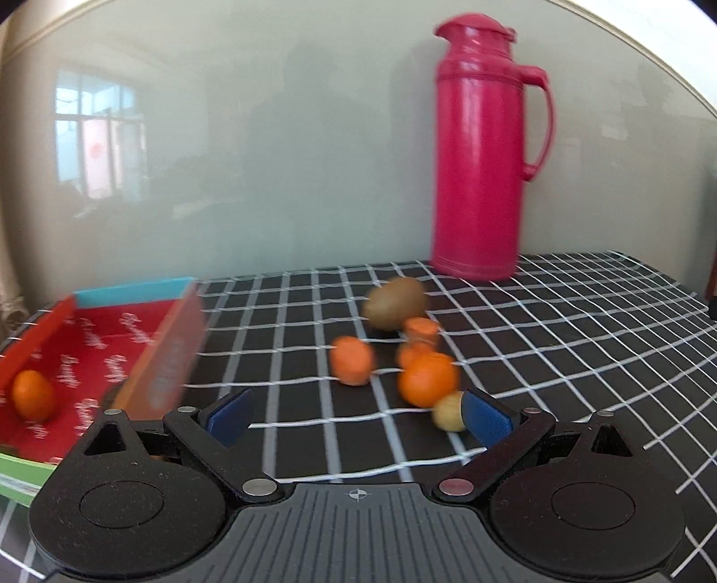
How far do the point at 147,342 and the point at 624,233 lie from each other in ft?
3.00

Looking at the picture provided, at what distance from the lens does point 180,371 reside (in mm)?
236

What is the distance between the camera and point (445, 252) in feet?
1.49

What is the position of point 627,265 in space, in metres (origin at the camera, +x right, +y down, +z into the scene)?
(0.536, -0.088, 0.502)

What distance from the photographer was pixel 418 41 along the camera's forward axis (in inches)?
15.25

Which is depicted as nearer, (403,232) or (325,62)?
(325,62)

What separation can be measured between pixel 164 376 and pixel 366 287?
273 mm

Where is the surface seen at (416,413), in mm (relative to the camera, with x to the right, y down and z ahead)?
(40, 72, 221)

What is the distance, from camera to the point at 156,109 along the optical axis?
0.37m

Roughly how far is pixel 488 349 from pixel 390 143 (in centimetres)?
33.8

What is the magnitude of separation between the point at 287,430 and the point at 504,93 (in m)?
0.45

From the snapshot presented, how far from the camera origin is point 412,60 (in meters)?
0.40

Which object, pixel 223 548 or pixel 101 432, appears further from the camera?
pixel 101 432

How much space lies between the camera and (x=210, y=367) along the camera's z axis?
273 mm

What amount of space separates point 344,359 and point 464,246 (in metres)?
0.27

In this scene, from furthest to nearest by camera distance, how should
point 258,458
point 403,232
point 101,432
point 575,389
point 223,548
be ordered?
1. point 403,232
2. point 575,389
3. point 258,458
4. point 101,432
5. point 223,548

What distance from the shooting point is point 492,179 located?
38.6cm

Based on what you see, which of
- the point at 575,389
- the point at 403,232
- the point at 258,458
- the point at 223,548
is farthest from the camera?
the point at 403,232

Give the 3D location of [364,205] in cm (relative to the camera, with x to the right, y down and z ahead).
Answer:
(1.1, -15.8, 49.2)

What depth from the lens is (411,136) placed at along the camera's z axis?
1.495ft

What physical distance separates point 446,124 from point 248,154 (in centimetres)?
28.2

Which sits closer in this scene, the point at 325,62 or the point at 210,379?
the point at 210,379

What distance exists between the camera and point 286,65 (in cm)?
38.3
